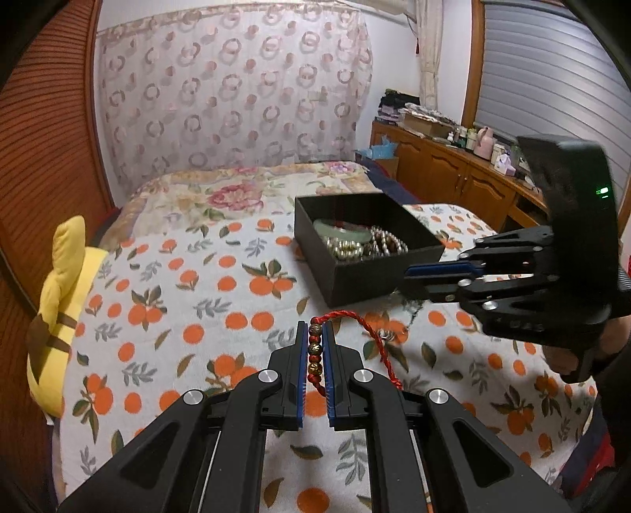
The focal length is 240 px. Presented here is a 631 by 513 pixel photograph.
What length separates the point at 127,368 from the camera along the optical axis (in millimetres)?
154

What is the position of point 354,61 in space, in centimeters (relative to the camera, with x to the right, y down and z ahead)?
(34.1, -180.7, 152.8)

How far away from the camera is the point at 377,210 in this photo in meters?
0.33

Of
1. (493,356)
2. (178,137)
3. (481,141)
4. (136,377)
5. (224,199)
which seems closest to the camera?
(136,377)

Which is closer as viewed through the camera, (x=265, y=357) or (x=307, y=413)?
(x=307, y=413)

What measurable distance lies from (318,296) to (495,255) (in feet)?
0.55

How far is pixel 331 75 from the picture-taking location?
157.9 cm

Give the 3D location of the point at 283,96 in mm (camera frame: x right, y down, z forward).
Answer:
(-264, -1417, 1624)

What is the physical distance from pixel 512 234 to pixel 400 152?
196.6cm

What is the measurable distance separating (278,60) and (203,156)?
3.335 feet

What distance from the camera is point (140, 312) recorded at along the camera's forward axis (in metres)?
0.20

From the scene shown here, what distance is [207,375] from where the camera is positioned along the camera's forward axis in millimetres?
168

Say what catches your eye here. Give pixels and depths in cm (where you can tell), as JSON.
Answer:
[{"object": "orange-print cover", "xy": [178, 316], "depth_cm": 20.6}, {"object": "yellow plush toy", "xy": [59, 308]}, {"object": "red cord bracelet", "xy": [316, 355]}, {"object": "black jewelry box", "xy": [355, 276], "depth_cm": 20.9}, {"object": "wooden sideboard", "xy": [454, 174], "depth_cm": 135.5}]

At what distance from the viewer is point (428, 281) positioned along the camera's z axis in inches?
6.00

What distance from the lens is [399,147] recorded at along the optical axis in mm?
1789

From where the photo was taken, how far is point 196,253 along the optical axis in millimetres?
278

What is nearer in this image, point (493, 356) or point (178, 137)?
point (493, 356)

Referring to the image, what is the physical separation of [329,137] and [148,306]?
7.115 feet
